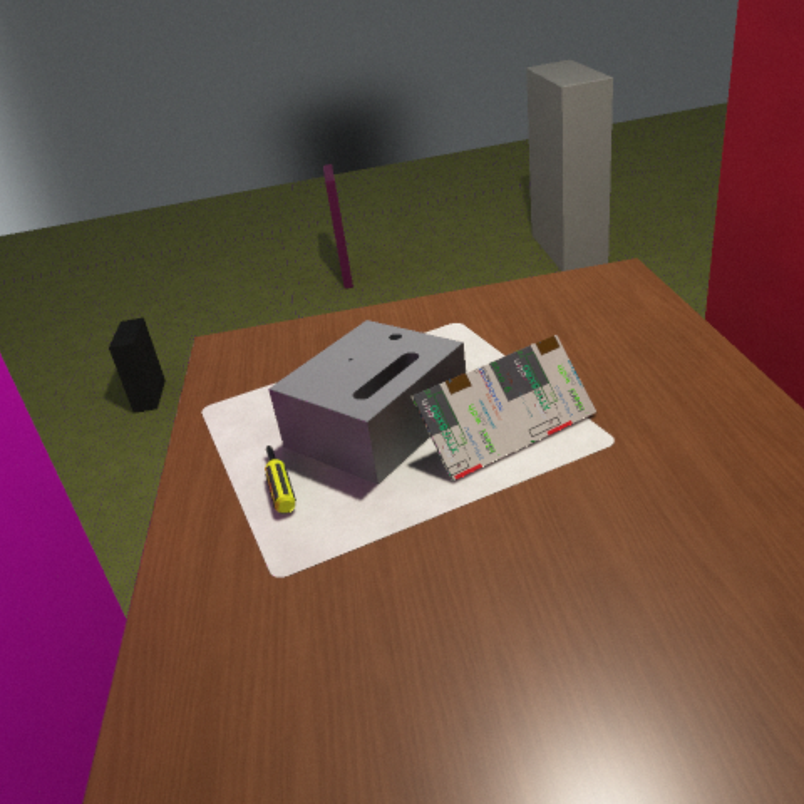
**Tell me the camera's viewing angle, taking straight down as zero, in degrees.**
Around 57 degrees

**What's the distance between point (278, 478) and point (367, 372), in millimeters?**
Around 137 millimetres

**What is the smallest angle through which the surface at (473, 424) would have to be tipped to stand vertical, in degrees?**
Around 42 degrees

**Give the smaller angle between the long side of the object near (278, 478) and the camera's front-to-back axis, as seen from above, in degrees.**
Around 13 degrees

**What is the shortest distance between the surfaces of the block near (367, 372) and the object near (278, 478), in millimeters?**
Around 15 millimetres

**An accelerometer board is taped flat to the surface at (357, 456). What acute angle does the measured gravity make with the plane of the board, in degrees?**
Around 0 degrees

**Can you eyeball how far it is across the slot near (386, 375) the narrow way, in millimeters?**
Around 20 millimetres

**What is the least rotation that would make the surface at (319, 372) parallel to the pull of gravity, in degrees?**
Around 90 degrees

